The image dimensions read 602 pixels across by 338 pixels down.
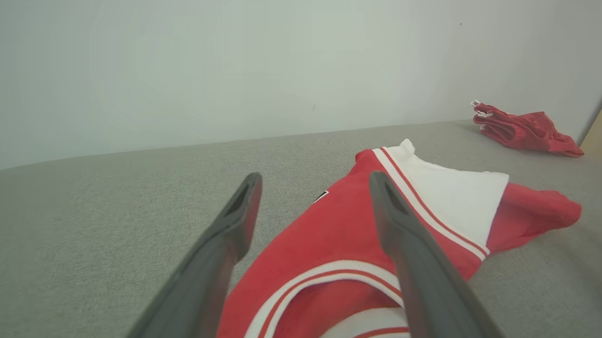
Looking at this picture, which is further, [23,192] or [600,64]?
[600,64]

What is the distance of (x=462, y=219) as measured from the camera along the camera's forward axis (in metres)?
0.23

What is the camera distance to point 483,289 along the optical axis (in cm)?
21.2

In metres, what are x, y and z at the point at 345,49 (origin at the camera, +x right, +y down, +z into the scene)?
(0.100, -0.270, 0.584)

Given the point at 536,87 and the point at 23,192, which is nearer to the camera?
the point at 23,192

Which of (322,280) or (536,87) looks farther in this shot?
(536,87)

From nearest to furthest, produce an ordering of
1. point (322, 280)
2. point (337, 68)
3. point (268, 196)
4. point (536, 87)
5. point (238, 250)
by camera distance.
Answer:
1. point (238, 250)
2. point (322, 280)
3. point (268, 196)
4. point (337, 68)
5. point (536, 87)

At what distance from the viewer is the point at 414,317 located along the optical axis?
66 mm

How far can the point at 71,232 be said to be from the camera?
248 mm

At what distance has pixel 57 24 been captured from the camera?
427mm

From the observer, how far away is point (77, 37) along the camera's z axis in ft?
1.45

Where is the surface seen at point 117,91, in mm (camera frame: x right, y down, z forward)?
(-346, -148, 498)

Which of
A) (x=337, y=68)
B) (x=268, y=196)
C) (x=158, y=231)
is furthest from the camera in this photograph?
(x=337, y=68)

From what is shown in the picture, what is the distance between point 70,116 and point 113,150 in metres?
0.09

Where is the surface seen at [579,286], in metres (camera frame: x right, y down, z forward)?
(0.261, 0.111, 0.217)

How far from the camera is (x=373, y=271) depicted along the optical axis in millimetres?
180

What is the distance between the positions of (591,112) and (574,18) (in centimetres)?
51.1

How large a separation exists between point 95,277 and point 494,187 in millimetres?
366

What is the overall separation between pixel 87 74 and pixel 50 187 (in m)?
0.26

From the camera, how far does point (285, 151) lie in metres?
0.40

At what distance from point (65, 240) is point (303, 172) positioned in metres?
0.25

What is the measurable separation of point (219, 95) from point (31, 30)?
1.036 feet

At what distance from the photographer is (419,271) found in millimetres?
67
